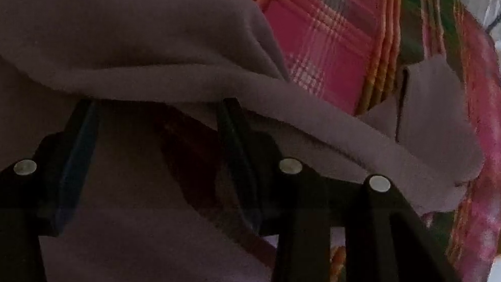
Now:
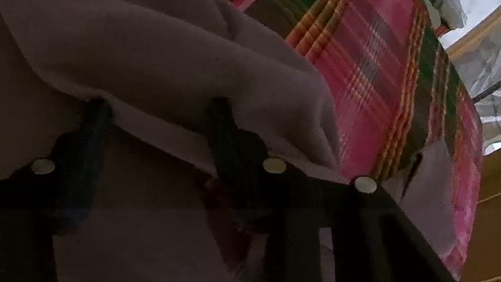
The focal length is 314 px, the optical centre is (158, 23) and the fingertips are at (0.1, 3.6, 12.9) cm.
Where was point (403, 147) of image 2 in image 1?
[394, 71]
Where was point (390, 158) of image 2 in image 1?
[381, 84]
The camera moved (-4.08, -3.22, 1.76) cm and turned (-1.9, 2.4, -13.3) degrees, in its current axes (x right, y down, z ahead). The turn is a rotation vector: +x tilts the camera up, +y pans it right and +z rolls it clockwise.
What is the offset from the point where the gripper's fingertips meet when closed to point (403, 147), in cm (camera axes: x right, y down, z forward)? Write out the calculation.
Same point in image 1: (394, 71)
Lens distortion: too large to triangulate
Depth: about 19.6 cm
Right of the camera: about 21.4 cm
Down from the camera: about 10.8 cm
From the fingertips = (right, down, depth) - fingertips = (21.4, 10.8, 19.6) - (0.1, 3.6, 12.9) = (21.3, 7.2, 6.7) cm
Would closing now pinch that exact spot? no
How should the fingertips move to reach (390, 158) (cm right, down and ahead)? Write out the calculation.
Same point in image 1: (381, 84)
Lens distortion: too large to triangulate
Depth: about 18.5 cm
Right of the camera: about 18.8 cm
Down from the camera: about 10.9 cm
From the fingertips = (right, down, depth) - fingertips = (18.8, 10.9, 18.5) - (0.1, 3.6, 12.9) = (18.7, 7.3, 5.6) cm
Would closing now pinch that exact spot? no
